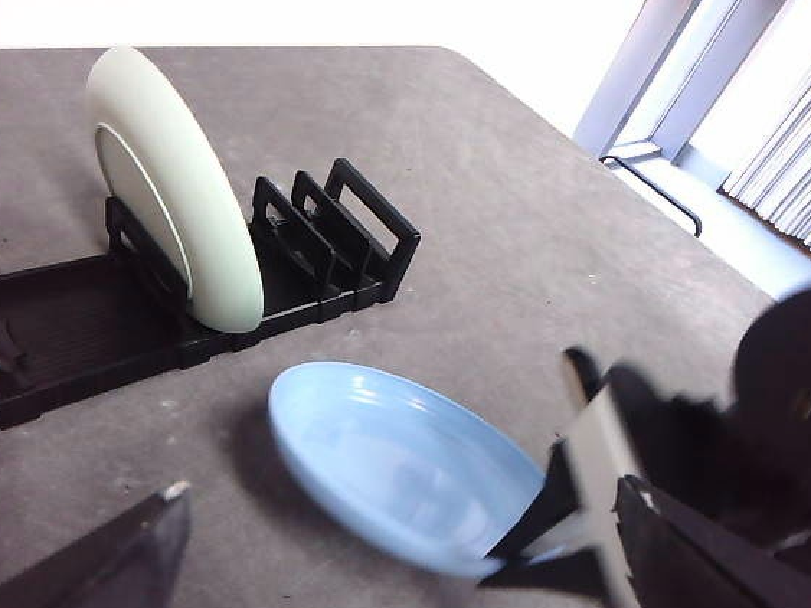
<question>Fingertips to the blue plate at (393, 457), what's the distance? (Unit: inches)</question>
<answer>roughly 13.1 inches</answer>
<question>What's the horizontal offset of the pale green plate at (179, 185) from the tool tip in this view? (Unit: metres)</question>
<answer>left: 0.126 metres</answer>
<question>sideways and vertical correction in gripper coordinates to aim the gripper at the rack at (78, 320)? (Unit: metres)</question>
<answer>left: 0.237 metres, then down: 0.081 metres</answer>
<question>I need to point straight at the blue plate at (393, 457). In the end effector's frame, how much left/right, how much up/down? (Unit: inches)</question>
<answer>left: 0.3 inches, then down: 6.4 inches</answer>
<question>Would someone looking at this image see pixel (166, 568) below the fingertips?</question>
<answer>yes</answer>
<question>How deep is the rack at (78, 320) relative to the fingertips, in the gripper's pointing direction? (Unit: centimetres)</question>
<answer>roughly 34.6 centimetres</answer>
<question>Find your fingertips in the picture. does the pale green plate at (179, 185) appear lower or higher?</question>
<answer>higher</answer>
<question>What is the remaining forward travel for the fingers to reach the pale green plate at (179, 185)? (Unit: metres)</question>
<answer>roughly 0.267 metres</answer>
